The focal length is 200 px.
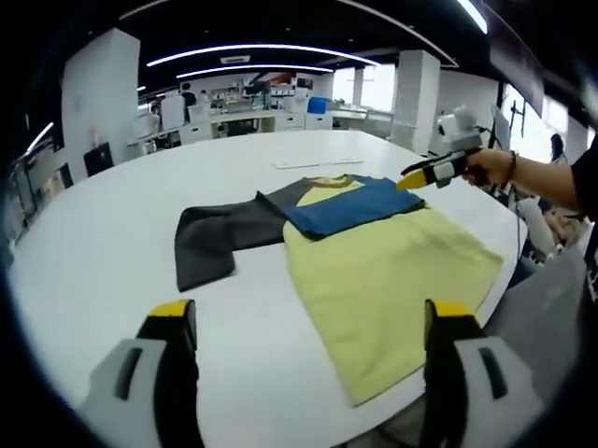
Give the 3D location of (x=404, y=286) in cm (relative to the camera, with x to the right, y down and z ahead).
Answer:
(12.8, 8.8, 23.1)

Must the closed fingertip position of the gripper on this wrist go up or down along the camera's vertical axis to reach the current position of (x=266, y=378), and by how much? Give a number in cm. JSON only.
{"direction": "down", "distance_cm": 9.7}

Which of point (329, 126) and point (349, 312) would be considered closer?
point (349, 312)

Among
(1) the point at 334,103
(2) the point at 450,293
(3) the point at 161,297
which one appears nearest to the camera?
(3) the point at 161,297

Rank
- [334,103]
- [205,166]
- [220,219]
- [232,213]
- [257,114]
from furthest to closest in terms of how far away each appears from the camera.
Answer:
1. [334,103]
2. [257,114]
3. [205,166]
4. [232,213]
5. [220,219]

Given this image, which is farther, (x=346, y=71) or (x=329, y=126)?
(x=346, y=71)

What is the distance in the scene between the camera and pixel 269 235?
12.02 inches

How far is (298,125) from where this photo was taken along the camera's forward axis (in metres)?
2.34

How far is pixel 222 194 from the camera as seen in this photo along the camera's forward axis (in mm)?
419

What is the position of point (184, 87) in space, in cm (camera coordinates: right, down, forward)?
(-274.6, -295.2, 299.6)

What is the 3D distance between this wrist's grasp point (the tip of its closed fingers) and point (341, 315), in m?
0.10

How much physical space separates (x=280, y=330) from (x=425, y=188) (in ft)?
1.78

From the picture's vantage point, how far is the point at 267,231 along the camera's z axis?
31.1cm

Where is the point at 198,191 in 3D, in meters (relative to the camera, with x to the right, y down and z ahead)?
(-0.268, -0.069, 0.429)

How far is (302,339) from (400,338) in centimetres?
10.7

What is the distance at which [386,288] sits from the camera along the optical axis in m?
0.23

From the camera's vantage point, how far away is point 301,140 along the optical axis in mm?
886

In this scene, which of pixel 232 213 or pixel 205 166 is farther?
pixel 205 166

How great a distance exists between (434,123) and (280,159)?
17.279 feet

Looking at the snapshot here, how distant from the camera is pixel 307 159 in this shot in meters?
0.64

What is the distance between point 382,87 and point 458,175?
618.1 centimetres

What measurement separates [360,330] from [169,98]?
8.483ft

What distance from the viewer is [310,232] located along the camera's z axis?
30.9 cm

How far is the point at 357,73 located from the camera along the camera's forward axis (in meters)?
5.17

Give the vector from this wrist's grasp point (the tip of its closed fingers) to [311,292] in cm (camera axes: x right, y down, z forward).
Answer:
(0.7, 3.6, 10.0)

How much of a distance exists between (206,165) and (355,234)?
0.54 metres

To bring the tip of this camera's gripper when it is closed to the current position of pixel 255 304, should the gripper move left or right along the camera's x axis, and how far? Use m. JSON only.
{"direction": "left", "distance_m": 0.058}
